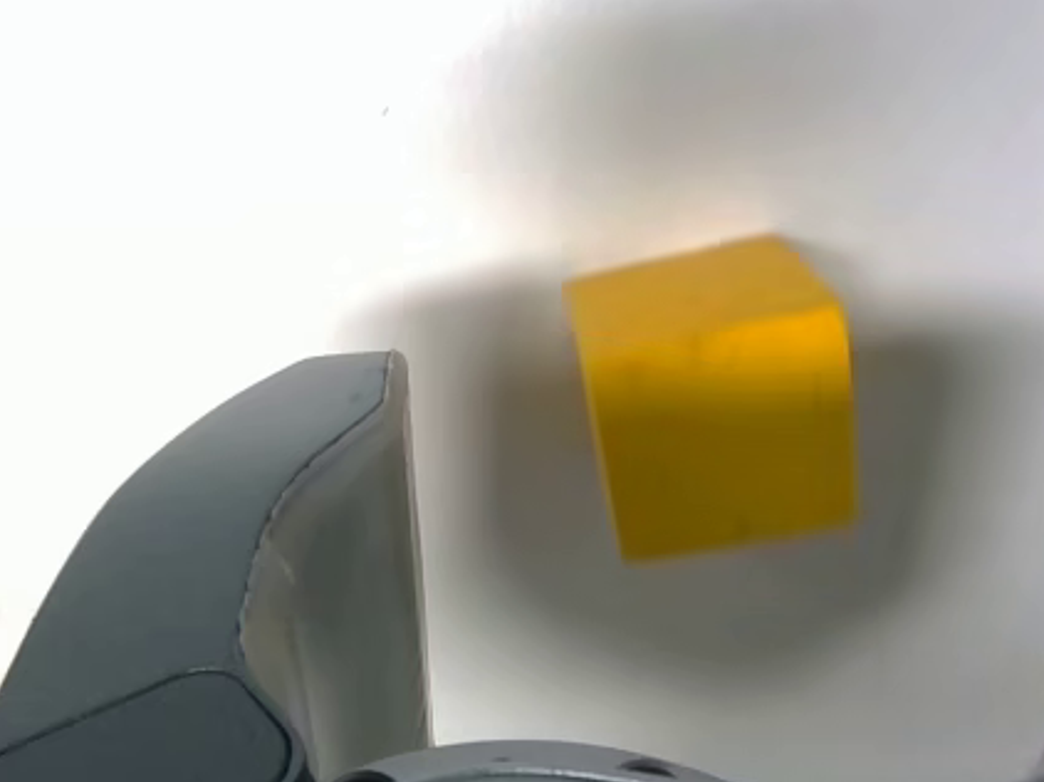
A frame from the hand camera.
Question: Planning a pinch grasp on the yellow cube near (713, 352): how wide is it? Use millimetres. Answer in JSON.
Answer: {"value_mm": 41}

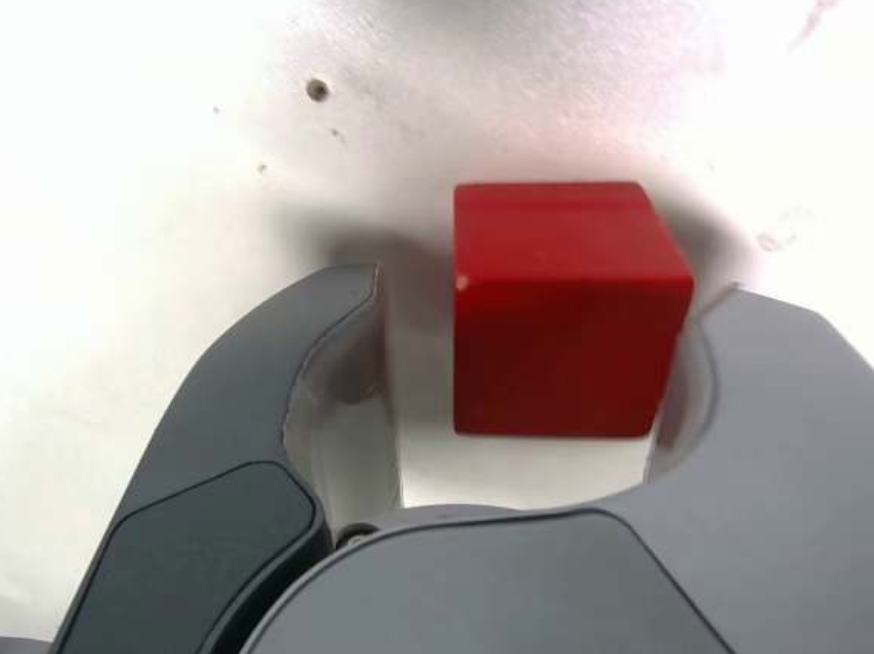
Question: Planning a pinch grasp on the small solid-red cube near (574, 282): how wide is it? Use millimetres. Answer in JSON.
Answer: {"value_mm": 39}

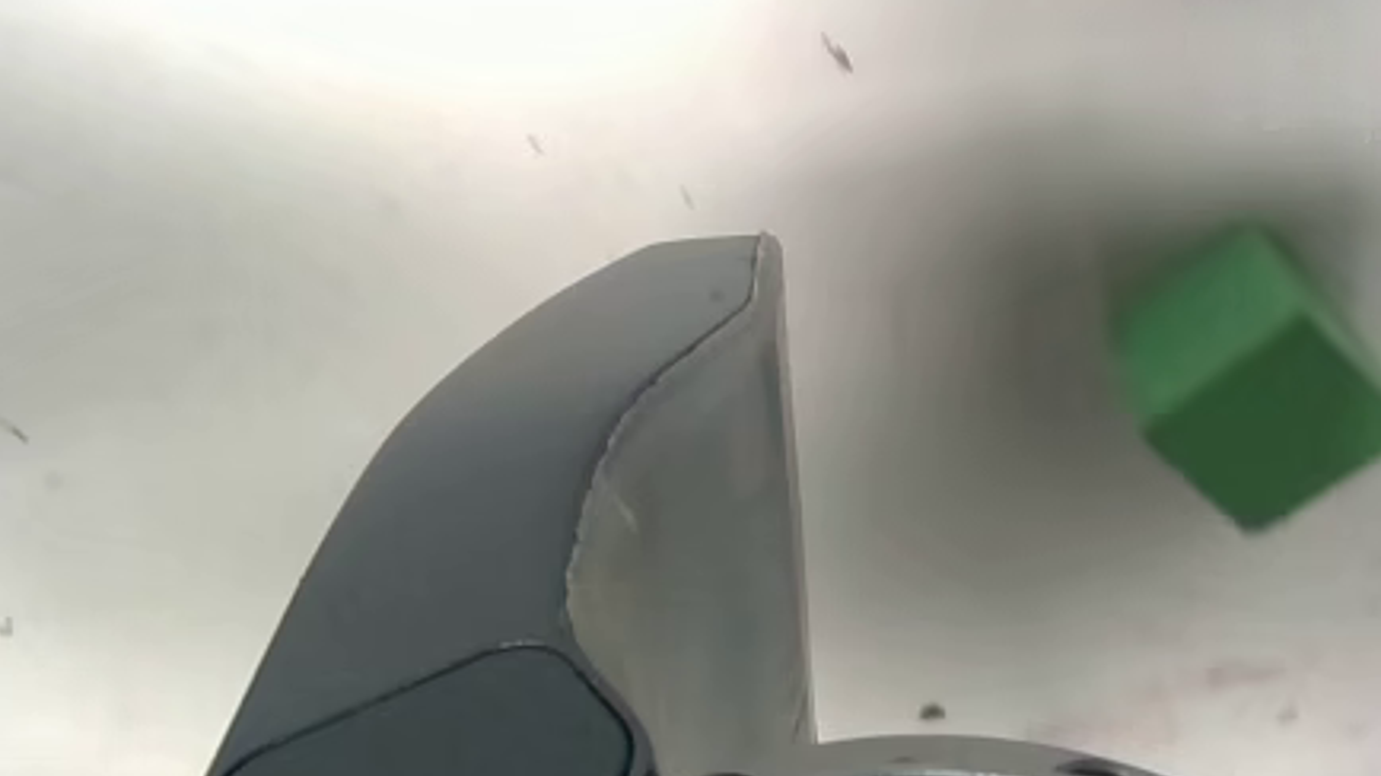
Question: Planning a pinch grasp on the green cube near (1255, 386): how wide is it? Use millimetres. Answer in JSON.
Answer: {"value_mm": 42}

